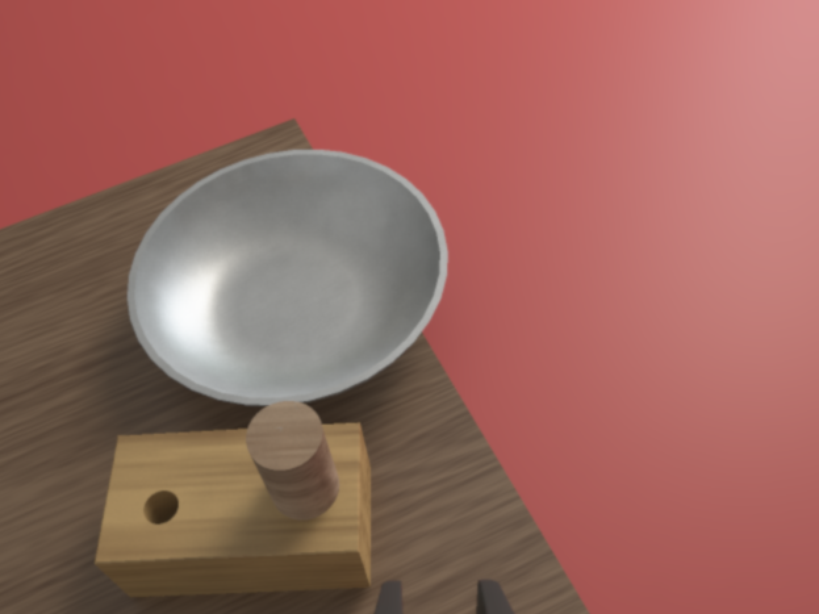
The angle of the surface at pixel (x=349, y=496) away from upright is 90 deg.
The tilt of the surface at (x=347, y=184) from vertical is 36 deg.
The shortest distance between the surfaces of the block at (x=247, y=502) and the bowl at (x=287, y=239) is 1.2 cm.
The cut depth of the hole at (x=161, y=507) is 1.9 cm.
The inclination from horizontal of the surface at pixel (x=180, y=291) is 40 deg.
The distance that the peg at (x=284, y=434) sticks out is 3.9 cm.
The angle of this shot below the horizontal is 54 deg.
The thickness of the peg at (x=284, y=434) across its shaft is 2.4 cm.
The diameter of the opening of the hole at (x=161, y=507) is 1.2 cm.
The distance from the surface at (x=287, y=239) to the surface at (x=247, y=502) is 14.7 cm.
